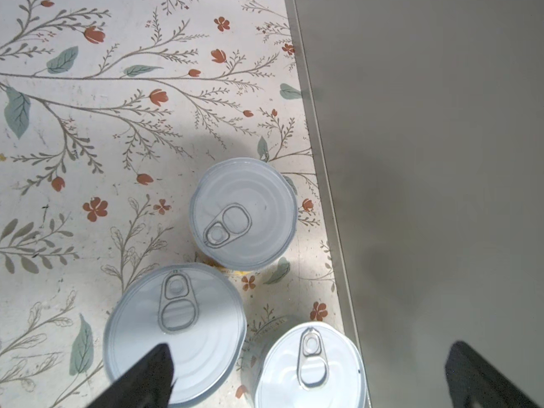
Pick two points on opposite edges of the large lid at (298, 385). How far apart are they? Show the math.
Actual size ≈ 7.3 cm
Endpoints: (257, 385), (365, 385)
Apparent size = 365 - 257 = 108 px
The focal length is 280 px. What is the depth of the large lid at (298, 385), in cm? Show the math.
Distance from the camera = focal length * actual size / apparent size = 280 * 7.3 / 108 = 18.9 cm
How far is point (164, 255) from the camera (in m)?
0.224
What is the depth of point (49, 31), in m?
0.239
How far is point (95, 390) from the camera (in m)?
0.189
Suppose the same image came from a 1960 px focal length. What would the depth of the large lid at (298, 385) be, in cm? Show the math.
Distance from the camera = focal length * actual size / apparent size = 1960 * 7.3 / 108 = 132.5 cm
